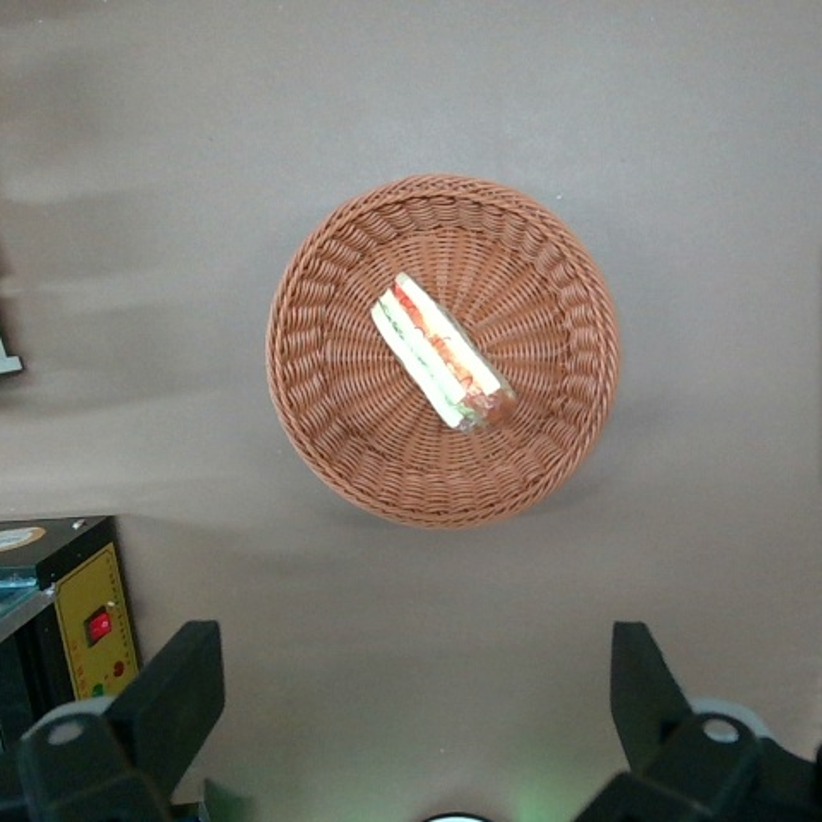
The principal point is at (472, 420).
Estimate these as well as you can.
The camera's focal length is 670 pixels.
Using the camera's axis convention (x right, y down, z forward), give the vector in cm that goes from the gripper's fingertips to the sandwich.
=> -1.0, -10.3, 34.6
